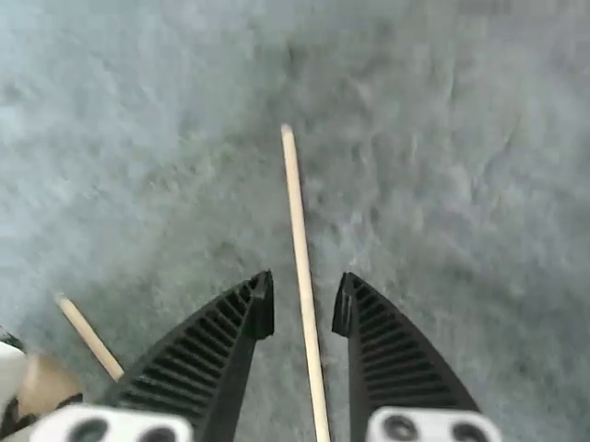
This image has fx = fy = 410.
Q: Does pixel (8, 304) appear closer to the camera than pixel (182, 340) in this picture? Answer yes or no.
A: No.
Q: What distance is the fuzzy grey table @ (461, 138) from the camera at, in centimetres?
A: Approximately 19.8 centimeters.
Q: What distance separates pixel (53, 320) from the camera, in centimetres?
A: 20.9 centimeters or so.
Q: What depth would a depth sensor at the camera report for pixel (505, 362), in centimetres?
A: 18.1 centimeters or so.
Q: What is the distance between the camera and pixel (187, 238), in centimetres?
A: Pixel (187, 238) sits about 20.8 centimeters away.
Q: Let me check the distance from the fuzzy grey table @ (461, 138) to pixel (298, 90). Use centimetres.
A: 8.4 centimeters
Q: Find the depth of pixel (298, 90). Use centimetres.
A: The camera is 21.2 centimeters from pixel (298, 90).
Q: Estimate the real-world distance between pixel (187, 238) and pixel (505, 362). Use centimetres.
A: It comes to 15.7 centimeters.
